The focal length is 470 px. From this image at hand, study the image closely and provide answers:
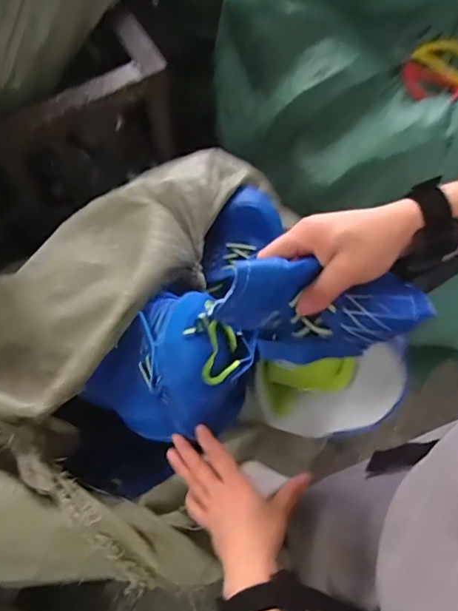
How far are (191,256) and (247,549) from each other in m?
0.376

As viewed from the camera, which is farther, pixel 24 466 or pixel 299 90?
pixel 299 90

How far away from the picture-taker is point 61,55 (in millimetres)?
826

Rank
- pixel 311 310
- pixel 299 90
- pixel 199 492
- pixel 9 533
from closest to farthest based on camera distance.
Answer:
pixel 311 310 < pixel 199 492 < pixel 9 533 < pixel 299 90

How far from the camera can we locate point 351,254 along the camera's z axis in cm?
36.5

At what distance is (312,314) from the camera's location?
395mm

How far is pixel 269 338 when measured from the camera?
0.423 meters

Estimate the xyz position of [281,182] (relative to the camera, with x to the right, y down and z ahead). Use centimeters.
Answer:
(9.3, -21.3, 91.1)

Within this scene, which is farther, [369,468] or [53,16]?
[53,16]

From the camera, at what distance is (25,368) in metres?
0.643

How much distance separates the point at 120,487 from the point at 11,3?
2.243 feet

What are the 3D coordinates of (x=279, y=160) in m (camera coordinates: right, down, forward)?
(0.087, -0.247, 0.899)

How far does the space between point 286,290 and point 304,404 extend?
0.191 meters

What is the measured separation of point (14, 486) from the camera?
541 millimetres

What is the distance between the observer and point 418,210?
0.368m

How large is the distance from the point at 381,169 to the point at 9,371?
67.2cm

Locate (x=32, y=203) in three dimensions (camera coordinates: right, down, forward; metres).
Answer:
(-0.384, -0.191, 0.964)

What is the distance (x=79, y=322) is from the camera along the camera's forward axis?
0.625 meters

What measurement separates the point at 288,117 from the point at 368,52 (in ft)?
0.541

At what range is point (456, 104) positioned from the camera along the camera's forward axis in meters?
0.855

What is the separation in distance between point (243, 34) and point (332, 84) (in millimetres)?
192

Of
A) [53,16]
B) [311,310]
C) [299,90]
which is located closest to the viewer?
[311,310]

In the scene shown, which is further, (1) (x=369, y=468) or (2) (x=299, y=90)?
(2) (x=299, y=90)
